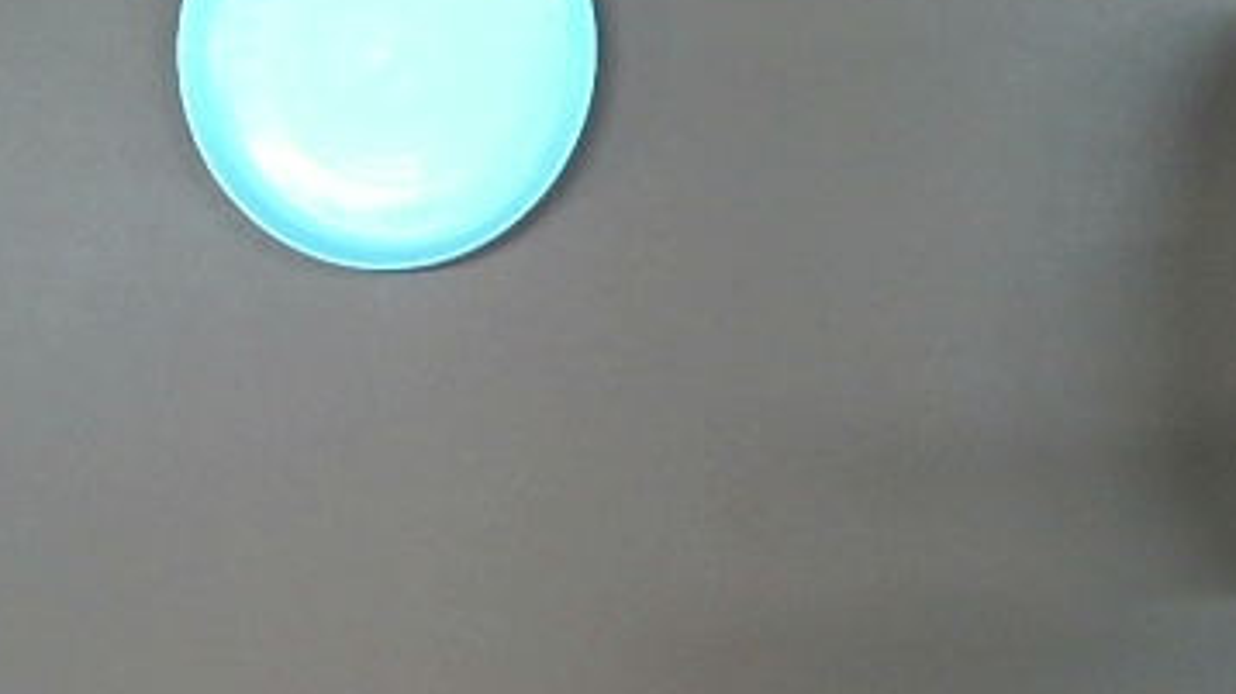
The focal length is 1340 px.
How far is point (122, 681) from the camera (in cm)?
66.0
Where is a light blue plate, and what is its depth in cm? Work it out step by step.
Position in the image: (391, 43)
Edges: (177, 50), (595, 50)
Span in pixels = 595 - 177 = 418 px
Physical span: about 18.4 cm
Distance = focal length * physical span / span in pixels = 1340 * 18.4 / 418 = 59.0 cm
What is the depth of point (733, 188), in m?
0.597
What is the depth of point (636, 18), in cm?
58.9
